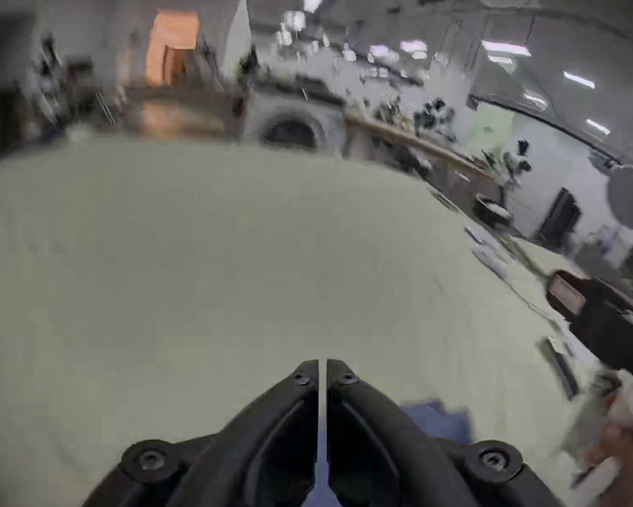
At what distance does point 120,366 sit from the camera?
177mm

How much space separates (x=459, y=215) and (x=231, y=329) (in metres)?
0.98

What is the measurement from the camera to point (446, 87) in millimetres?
4839

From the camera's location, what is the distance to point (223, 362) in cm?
22.7

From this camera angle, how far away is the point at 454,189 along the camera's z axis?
154.97 inches

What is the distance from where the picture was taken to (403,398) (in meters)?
0.24

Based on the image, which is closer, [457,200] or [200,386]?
[200,386]

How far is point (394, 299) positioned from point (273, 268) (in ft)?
0.65

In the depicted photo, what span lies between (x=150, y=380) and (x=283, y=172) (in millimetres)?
636

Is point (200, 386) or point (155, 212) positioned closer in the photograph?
point (200, 386)

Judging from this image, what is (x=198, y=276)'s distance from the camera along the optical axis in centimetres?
30.5

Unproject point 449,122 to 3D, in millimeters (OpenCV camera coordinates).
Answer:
(3699, -3654, 5413)

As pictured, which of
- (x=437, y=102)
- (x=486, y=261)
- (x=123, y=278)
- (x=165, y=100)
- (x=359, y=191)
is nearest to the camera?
(x=123, y=278)

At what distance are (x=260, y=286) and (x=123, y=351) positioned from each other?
0.20 metres

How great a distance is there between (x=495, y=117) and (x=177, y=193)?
18.760 ft

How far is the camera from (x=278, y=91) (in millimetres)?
1169

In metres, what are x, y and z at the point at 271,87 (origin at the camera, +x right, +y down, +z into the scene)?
(-0.256, -0.941, 1.146)

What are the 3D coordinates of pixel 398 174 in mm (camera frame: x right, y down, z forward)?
(411, -400, 1124)

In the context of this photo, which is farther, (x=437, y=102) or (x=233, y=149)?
(x=437, y=102)

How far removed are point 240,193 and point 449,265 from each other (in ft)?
1.69

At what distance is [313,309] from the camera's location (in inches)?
12.54

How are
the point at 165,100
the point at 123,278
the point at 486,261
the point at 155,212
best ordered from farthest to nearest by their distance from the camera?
the point at 165,100
the point at 486,261
the point at 155,212
the point at 123,278

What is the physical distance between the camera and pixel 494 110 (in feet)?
11.68
